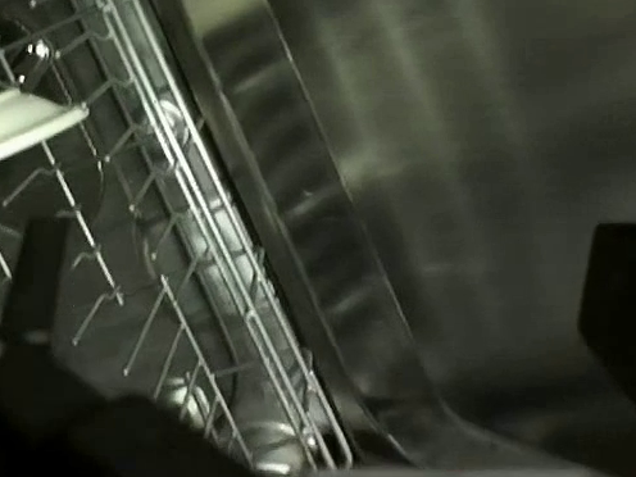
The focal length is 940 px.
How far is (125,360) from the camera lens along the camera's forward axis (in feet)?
2.219

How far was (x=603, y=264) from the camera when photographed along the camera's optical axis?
167 millimetres

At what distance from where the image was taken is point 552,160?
0.626 metres

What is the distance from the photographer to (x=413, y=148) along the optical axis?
0.645m

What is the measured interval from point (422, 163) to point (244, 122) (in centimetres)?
12.2

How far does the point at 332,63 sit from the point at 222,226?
0.140 meters

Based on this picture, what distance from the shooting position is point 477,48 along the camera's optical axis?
603 millimetres

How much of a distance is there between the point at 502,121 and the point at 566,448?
0.231 metres

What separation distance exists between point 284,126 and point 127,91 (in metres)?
0.108

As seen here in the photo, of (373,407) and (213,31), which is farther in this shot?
(373,407)

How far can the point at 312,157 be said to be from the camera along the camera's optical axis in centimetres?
64.4

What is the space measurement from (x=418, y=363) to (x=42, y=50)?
0.347m

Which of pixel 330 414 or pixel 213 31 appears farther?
pixel 330 414

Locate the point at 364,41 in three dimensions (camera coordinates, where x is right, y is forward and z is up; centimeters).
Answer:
(3.0, 61.5, 12.8)

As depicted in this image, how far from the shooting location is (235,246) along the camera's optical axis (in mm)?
675

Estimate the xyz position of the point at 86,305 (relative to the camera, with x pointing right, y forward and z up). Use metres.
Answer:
(-0.162, 0.652, -0.048)

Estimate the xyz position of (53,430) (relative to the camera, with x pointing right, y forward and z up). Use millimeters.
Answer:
(-27, 93, -19)

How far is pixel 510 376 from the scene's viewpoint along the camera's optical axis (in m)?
0.699

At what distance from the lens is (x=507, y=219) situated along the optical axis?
653mm

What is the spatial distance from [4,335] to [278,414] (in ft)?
2.020
